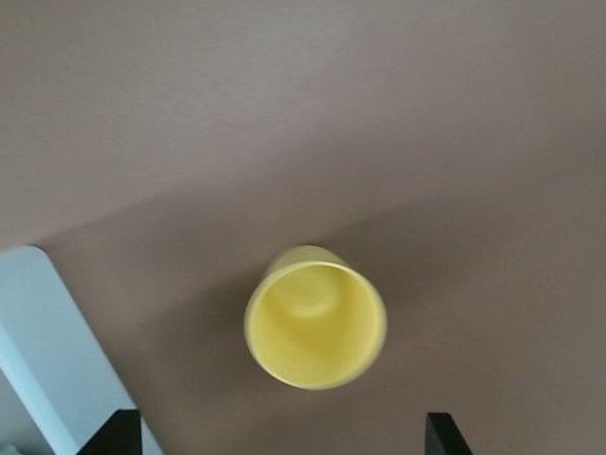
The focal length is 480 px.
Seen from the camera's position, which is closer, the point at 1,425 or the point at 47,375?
the point at 47,375

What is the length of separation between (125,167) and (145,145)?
0.066 ft

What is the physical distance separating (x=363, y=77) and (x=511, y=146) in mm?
116

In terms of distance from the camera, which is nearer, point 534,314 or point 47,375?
point 47,375

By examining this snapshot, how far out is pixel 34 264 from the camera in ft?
1.012

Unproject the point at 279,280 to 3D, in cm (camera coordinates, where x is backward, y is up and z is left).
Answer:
(-34.2, -3.8, 1.7)

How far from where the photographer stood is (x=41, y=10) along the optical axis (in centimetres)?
30.1

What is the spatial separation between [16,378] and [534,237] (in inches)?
13.44

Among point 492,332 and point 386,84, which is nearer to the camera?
point 386,84

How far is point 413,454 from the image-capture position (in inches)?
14.99

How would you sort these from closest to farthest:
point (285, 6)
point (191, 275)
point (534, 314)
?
point (285, 6) < point (191, 275) < point (534, 314)

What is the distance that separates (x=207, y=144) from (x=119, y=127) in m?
0.057

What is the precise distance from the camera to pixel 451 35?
318 mm

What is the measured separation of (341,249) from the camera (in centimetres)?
34.3

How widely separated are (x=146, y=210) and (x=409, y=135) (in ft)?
0.612

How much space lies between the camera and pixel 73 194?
1.064ft

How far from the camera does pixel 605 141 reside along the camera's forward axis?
0.339m

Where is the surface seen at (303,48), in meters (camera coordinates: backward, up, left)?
(-0.315, 0.116, 0.000)

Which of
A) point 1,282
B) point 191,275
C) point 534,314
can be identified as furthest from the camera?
point 534,314

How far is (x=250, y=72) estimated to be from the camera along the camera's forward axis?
1.035 ft

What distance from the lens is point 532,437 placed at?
0.385m

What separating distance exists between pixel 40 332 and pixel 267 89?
203 mm

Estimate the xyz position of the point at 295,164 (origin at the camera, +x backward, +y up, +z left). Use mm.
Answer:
(-329, 43, 5)
